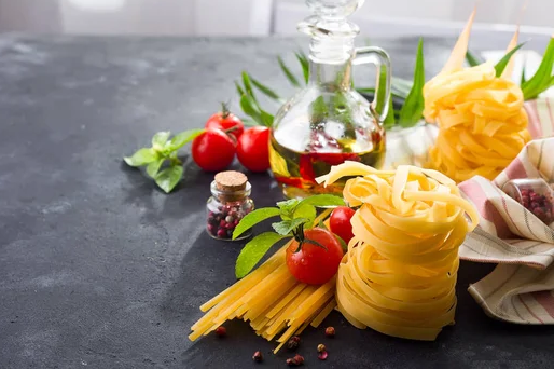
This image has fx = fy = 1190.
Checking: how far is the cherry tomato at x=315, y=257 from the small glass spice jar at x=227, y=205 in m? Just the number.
0.094

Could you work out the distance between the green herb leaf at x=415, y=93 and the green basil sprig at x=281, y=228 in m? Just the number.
0.236

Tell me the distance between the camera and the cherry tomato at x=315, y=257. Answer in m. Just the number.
0.728

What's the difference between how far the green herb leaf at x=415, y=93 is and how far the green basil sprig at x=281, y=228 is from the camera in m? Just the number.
0.187

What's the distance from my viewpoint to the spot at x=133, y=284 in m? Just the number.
0.750

